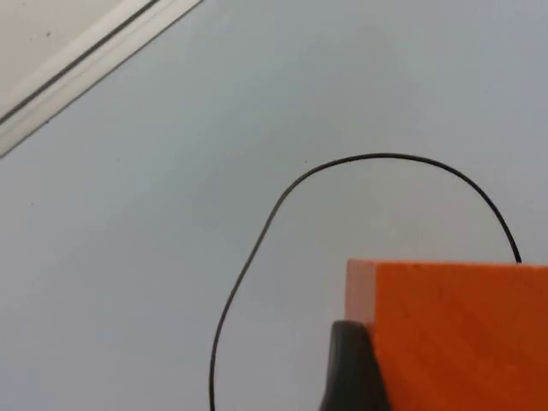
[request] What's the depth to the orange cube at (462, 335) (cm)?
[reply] Roughly 10.2 cm from the viewpoint.
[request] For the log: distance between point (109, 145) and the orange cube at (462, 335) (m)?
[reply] Looks like 0.136 m.
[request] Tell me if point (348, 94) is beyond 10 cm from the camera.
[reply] yes
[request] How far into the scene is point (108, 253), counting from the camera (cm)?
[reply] The depth is 18.4 cm.
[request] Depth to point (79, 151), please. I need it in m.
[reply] Around 0.187 m.
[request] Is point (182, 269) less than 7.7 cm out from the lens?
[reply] no
